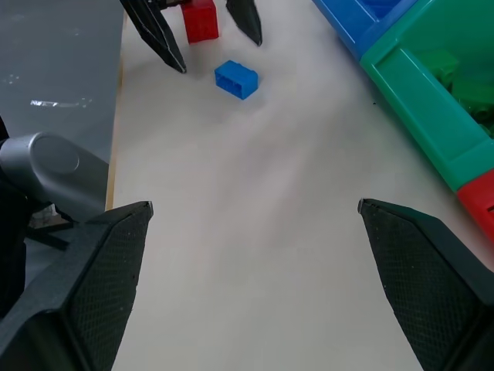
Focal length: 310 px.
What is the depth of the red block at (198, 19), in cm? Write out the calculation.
Real size ≈ 3.1 cm
Edge pixels: (185, 23), (216, 16)
Apparent size = √((216 − 185)² + (23 − 16)²) = 32 px
Distance from the camera = focal length × real size / apparent size = 310 × 3.1 / 32 = 30.0 cm
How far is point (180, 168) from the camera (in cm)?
21.7
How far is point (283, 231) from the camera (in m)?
0.185
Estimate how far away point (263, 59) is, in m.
0.287
